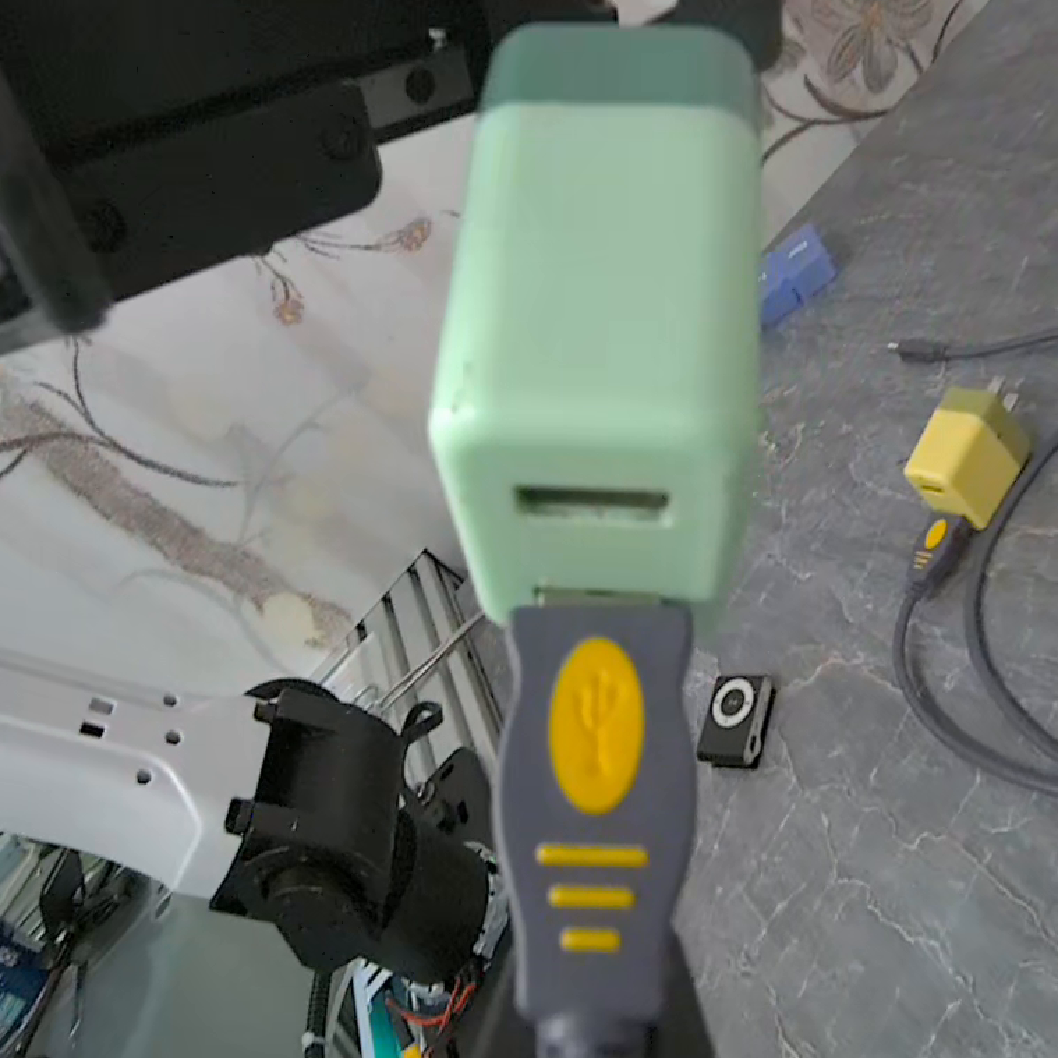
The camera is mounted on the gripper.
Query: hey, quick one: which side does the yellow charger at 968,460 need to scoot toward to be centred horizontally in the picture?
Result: left
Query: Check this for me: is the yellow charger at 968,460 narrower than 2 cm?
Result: No
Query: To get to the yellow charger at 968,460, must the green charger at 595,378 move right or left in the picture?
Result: right
